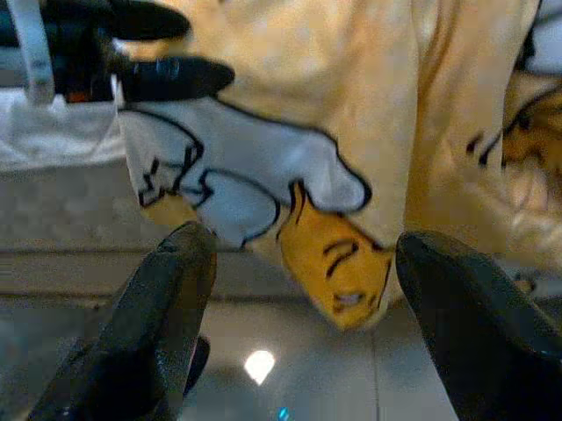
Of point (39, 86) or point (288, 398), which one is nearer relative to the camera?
point (39, 86)

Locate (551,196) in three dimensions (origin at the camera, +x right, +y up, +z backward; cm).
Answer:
(21.1, 0.9, -27.6)

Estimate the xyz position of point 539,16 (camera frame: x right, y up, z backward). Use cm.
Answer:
(15.1, 11.3, -20.7)

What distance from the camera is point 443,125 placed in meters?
0.24

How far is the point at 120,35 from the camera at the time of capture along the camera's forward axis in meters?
0.23

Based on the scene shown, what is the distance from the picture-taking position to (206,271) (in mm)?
90

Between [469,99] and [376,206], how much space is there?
93mm

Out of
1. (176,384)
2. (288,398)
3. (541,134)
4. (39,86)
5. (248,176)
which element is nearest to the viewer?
(176,384)

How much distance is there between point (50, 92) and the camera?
7.14 inches

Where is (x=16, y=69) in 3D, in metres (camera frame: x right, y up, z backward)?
(-0.129, 0.067, -0.170)

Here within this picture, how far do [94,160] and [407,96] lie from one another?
0.952 ft

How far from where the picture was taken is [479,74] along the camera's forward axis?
220mm

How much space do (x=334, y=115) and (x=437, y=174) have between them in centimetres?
9.7

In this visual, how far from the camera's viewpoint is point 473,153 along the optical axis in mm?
253

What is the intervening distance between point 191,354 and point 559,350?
7.0 cm

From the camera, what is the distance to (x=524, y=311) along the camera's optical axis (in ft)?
0.20

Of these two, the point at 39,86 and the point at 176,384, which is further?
the point at 39,86

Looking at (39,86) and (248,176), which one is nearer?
(39,86)

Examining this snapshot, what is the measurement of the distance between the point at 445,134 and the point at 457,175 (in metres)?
0.04

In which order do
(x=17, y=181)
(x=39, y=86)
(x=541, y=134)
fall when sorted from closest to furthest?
(x=39, y=86) → (x=541, y=134) → (x=17, y=181)

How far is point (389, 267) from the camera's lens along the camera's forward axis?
29.1 centimetres

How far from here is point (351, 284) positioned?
302mm

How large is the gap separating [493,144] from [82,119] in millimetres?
333
